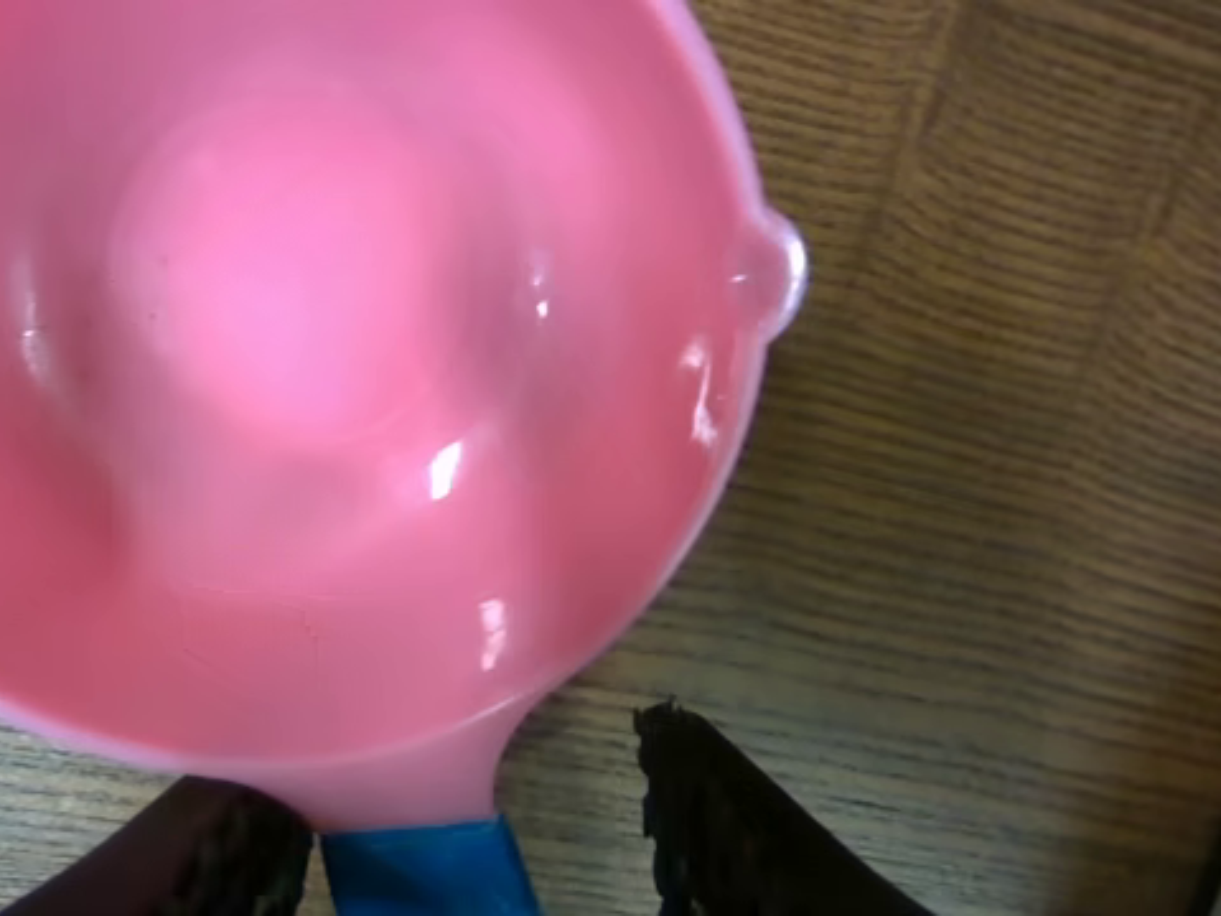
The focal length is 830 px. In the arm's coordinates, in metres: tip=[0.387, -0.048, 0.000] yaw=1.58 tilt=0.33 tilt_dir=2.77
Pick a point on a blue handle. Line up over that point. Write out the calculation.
Blue handle: at (423, 874)
Going straight down, the gripper lands at: (487, 753)
Gap right in the picture ~ -0.008 m
Gap up in the picture ~ -0.004 m
Picture right, in the arm's axes = (cos(yaw), sin(yaw)) = (cos(1.58), sin(1.58)) = (-0.009, 1.000)
Picture up, in the arm's axes = (-sin(yaw), cos(yaw)) = (-1.000, -0.009)
Move = gap right * picture right + gap up * picture up = -0.008 * (-0.009, 1.000) + (-0.004) * (-1.000, -0.009) = (0.004, -0.008) m
Target = tip + move = (0.387, -0.048) + (0.004, -0.008) = (0.391, -0.056) m
Distance to move = sqrt(0.004**2 + (-0.008)**2) = 0.009 m
Already lined up (within 0.02 m)? 0.009 < 0.02, so yes
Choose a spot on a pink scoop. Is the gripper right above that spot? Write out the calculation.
Pink scoop: at (214, 357)
Going straight down, the gripper lands at: (487, 753)
Gap right in the picture ~ -0.029 m
Gap up in the picture ~ 0.045 m
Picture right, in the arm's axes = (cos(yaw), sin(yaw)) = (cos(1.58), sin(1.58)) = (-0.009, 1.000)
Picture up, in the arm's axes = (-sin(yaw), cos(yaw)) = (-1.000, -0.009)
Move = gap right * picture right + gap up * picture up = -0.029 * (-0.009, 1.000) + 0.045 * (-1.000, -0.009) = (-0.045, -0.029) m
Target = tip + move = (0.387, -0.048) + (-0.045, -0.029) = (0.342, -0.077) m
Distance to move = sqrt((-0.045)**2 + (-0.029)**2) = 0.054 m
Lined up (within 0.02 m)? 0.054 >= 0.02, so no
